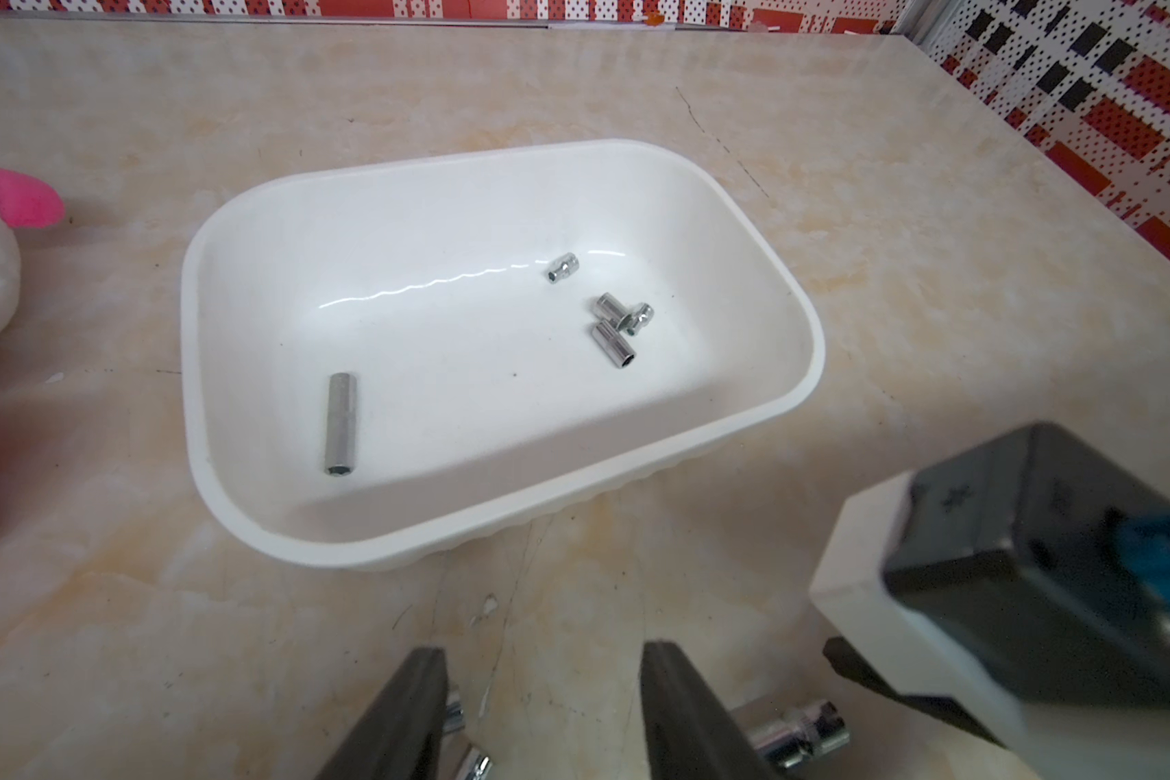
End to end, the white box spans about 24.5cm.
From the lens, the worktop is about 16.9cm away.
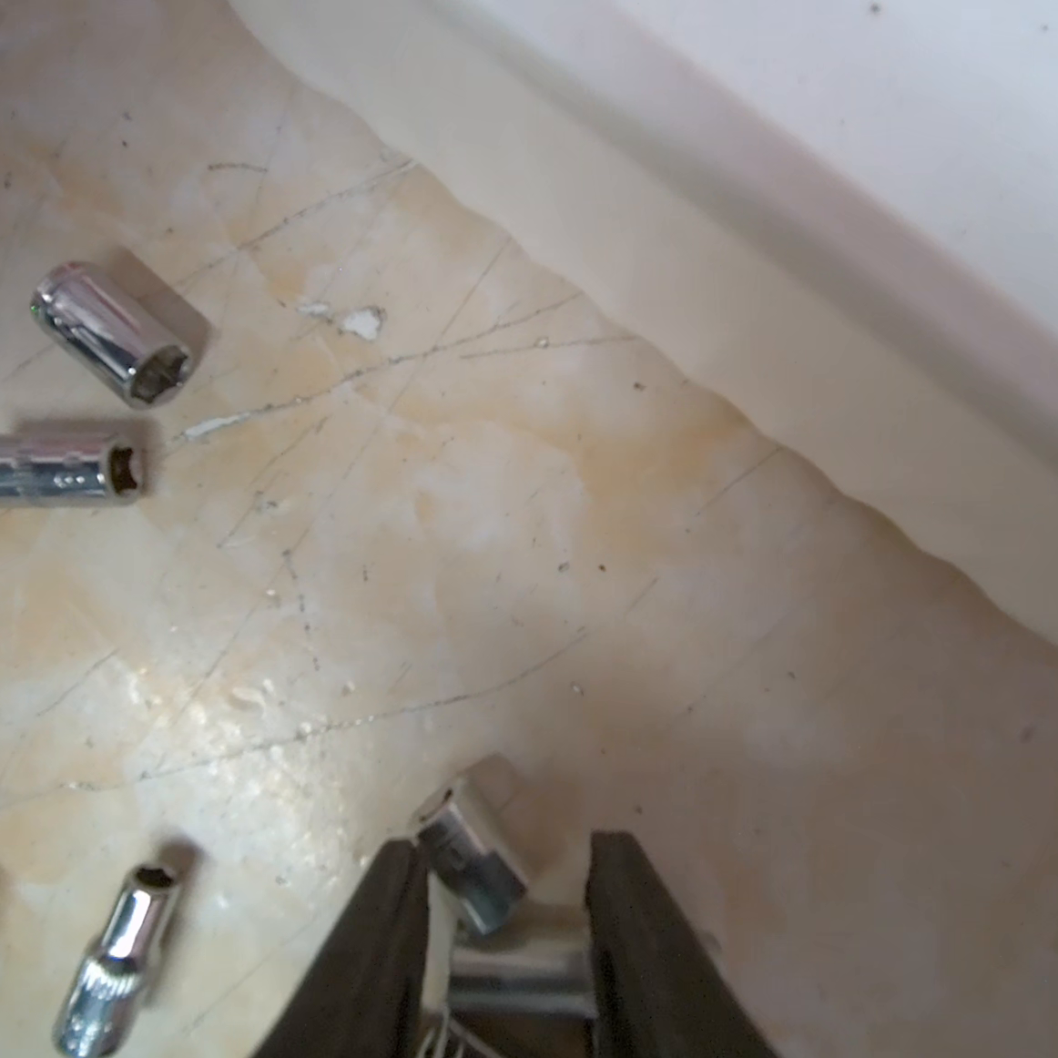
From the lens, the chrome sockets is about 10.1cm away.
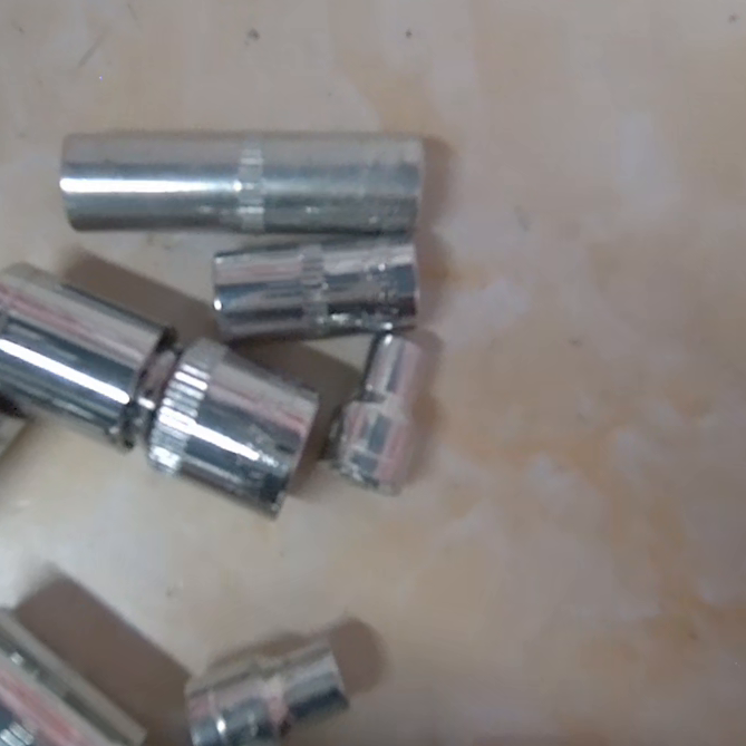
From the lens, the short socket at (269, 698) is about 9.6cm away.
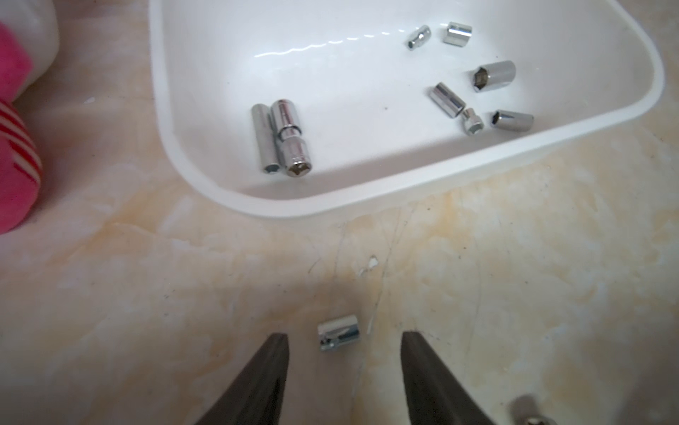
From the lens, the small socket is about 12.1cm away.
